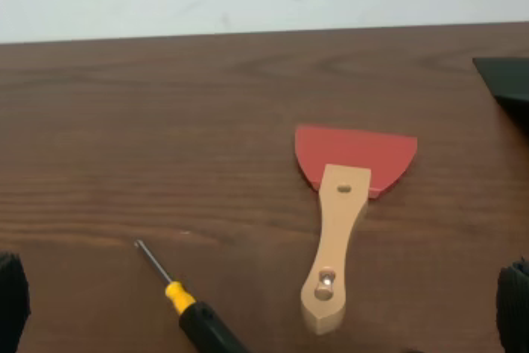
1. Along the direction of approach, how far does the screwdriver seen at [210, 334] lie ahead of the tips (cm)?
10 centimeters
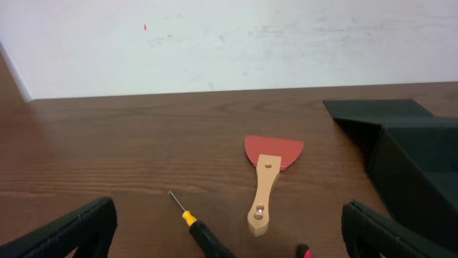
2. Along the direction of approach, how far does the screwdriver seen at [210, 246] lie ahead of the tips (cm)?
9 centimeters
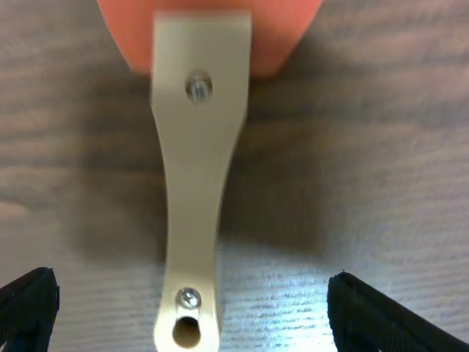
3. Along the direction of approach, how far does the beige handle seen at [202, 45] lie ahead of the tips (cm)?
5 centimeters
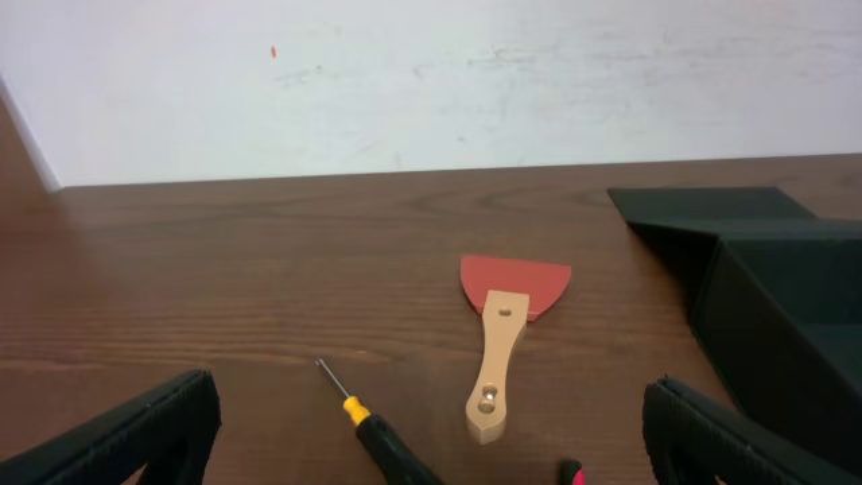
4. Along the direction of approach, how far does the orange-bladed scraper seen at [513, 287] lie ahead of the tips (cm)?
24 centimeters
